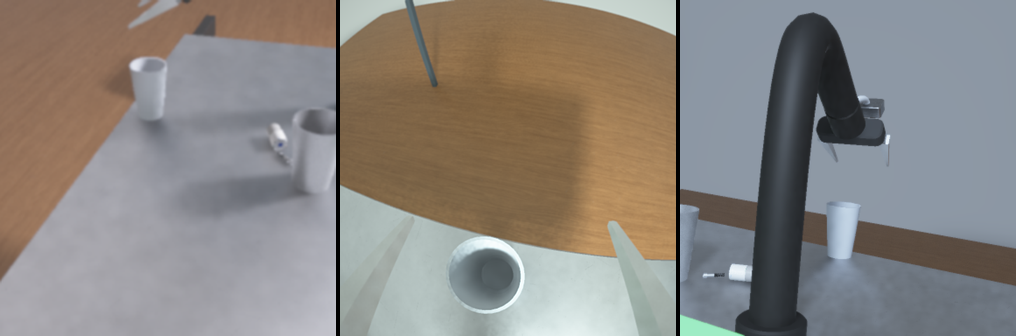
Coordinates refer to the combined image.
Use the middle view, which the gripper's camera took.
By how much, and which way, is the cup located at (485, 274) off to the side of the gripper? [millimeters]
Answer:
Left: 46 millimeters.
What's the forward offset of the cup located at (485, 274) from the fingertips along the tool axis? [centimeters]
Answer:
Roughly 7.8 centimeters.
